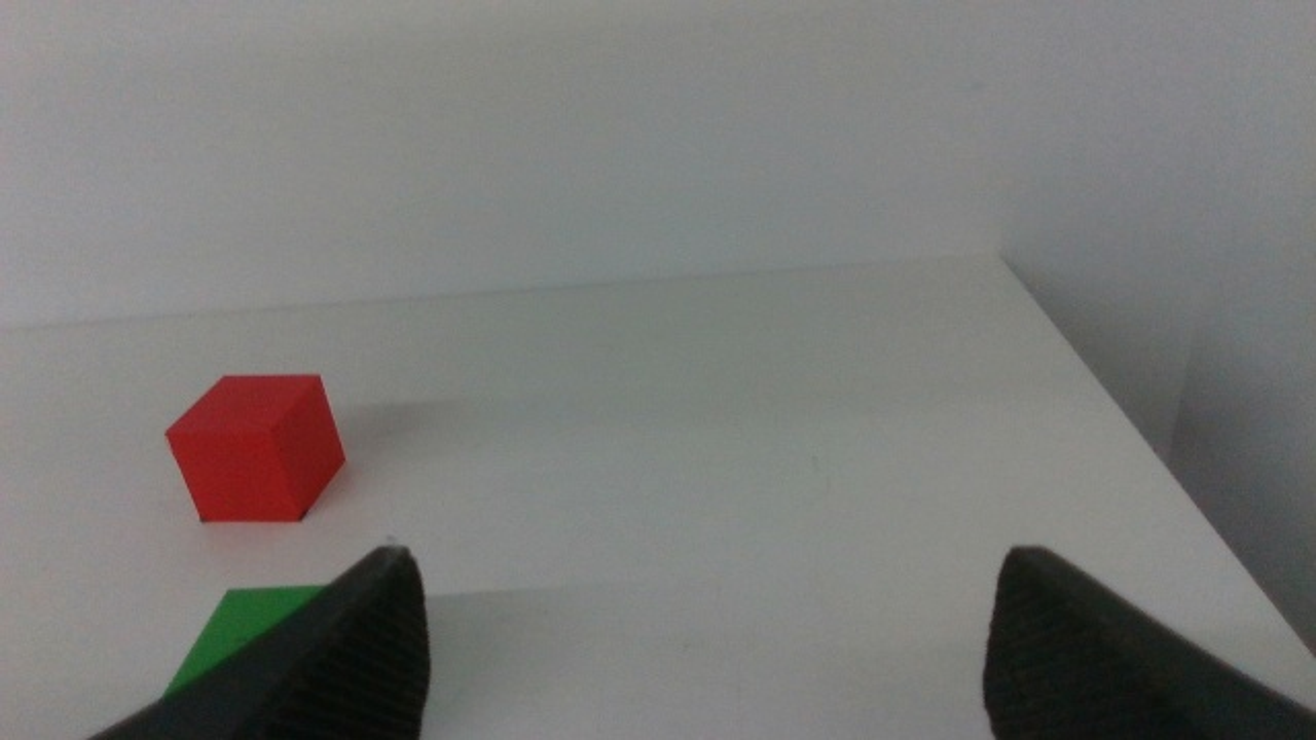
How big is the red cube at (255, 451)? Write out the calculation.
True span ≈ 6.8 cm
Edges: (254, 376), (257, 520)
Span in the image = √((257 - 254)² + (520 - 376)²) = 144 px
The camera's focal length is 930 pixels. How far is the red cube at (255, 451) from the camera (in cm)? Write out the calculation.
Distance = focal length · true span / span in the image = 930 · 6.8 / 144 = 43.9 cm
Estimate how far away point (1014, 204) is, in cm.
61.8
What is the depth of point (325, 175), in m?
0.596
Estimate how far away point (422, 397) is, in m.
0.514
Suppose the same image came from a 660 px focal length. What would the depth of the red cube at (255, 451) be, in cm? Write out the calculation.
Distance = focal length · true span / span in the image = 660 · 6.8 / 144 = 31.2 cm
